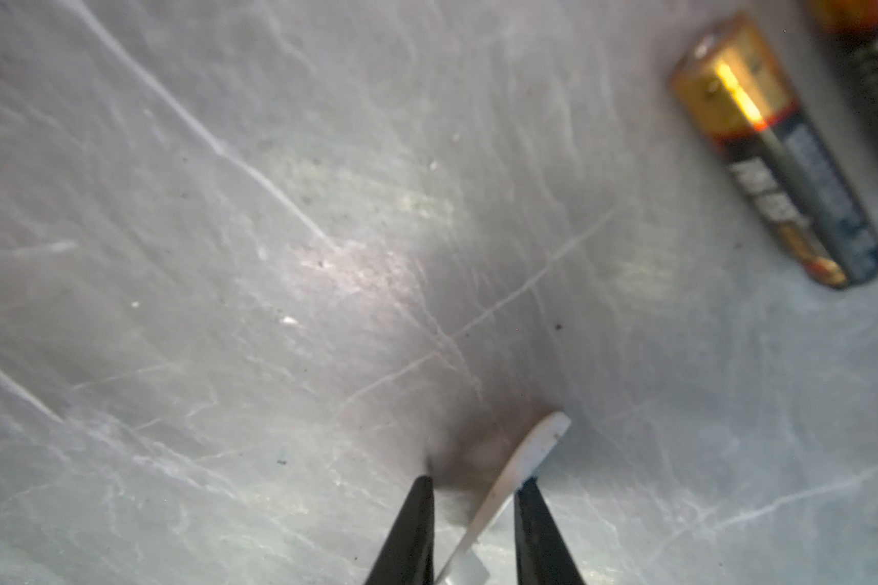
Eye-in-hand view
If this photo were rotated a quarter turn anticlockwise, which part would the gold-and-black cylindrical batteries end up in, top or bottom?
top

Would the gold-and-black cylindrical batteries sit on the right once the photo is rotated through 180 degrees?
no

